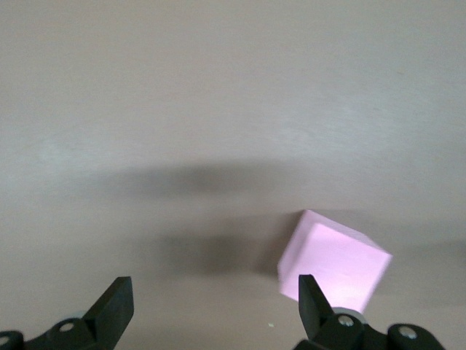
> Current distance from fingertips to the pink block?
4.1 in
